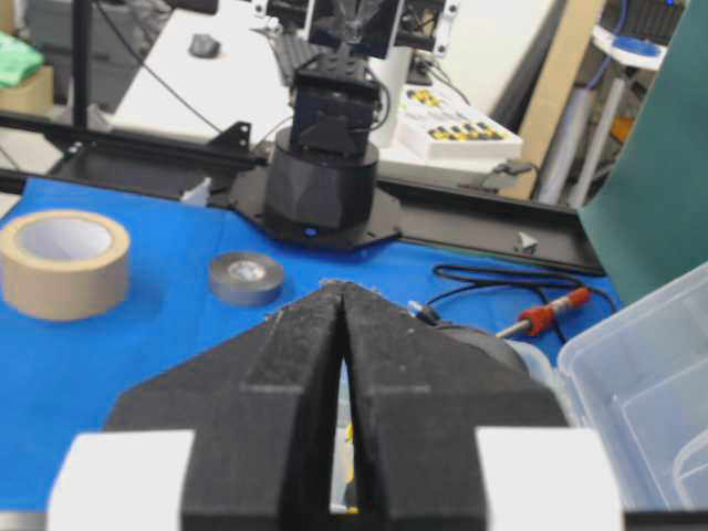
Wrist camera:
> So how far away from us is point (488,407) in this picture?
Approximately 0.085 m
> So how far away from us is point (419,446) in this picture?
Approximately 0.079 m
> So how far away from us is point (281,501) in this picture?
Approximately 0.077 m
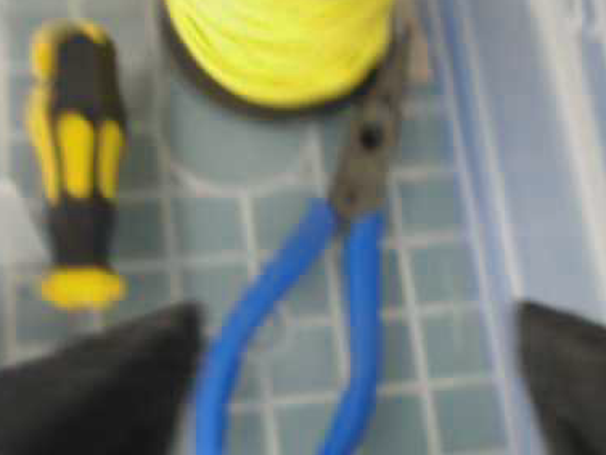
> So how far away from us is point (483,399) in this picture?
Approximately 0.328 m
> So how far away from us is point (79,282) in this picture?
Approximately 0.317 m
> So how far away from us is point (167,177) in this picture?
Approximately 0.355 m
